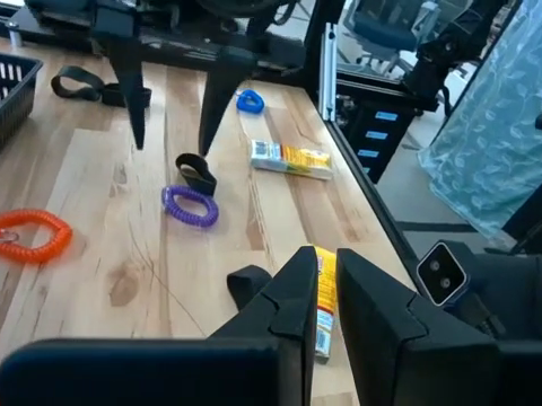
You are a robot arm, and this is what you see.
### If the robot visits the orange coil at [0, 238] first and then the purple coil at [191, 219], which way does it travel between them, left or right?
Right.

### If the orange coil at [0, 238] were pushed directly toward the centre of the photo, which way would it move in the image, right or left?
Right.

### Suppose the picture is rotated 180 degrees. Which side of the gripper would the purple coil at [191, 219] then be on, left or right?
Right.

